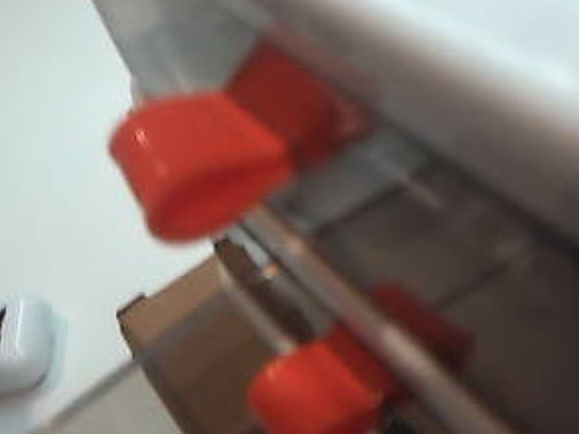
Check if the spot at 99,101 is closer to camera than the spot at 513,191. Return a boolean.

False

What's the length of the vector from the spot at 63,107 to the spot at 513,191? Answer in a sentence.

The direct distance between the spot at 63,107 and the spot at 513,191 works out to 49.5 centimetres.

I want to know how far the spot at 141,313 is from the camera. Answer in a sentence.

The spot at 141,313 sits 26.6 centimetres from the camera.

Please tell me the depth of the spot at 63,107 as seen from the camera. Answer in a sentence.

Relative to the camera, the spot at 63,107 sits at a depth of 52.6 centimetres.

